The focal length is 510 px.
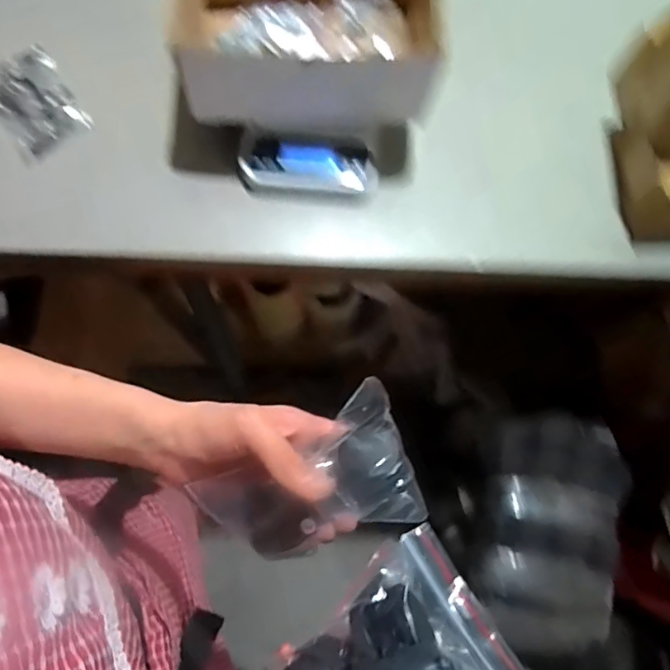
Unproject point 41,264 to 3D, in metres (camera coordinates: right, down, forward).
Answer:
(-0.342, -0.074, 0.585)

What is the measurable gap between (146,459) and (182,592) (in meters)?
0.320

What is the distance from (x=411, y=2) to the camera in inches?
24.99

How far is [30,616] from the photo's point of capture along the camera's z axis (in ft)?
0.653

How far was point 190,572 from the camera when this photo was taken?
59.6 centimetres

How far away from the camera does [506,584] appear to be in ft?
2.345

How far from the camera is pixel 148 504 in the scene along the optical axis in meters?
0.593

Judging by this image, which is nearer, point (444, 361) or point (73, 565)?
point (73, 565)

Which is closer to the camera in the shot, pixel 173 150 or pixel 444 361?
pixel 173 150

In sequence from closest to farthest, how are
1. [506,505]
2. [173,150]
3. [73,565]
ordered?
[73,565] → [173,150] → [506,505]

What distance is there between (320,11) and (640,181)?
393 millimetres

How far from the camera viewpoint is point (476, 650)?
0.237 metres

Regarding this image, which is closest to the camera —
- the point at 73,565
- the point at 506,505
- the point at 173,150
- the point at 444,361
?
the point at 73,565

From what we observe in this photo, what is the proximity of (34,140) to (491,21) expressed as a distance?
94.5 centimetres

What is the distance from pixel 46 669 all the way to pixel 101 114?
58.4 centimetres

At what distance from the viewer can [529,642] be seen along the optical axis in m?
0.693

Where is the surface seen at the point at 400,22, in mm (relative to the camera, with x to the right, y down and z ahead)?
(64, -328, 633)

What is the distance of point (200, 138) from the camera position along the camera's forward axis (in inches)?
23.47

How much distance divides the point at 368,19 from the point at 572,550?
73.3cm

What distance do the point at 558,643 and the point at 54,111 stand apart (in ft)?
3.075

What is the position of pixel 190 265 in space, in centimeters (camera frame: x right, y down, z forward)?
(-16.5, -6.9, 57.8)

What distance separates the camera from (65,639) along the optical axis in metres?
0.217
